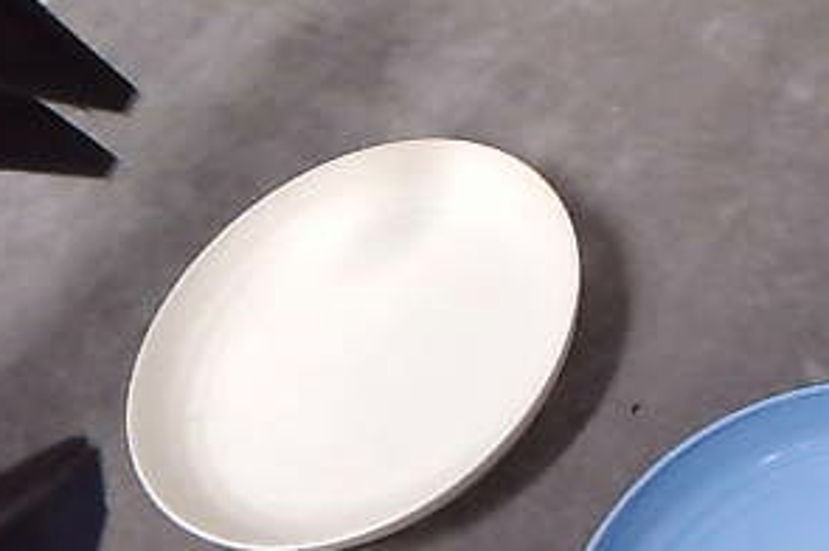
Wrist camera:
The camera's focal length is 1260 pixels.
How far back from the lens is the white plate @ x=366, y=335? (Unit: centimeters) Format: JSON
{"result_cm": 54}
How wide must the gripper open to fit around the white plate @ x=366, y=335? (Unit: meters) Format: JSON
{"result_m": 0.20}
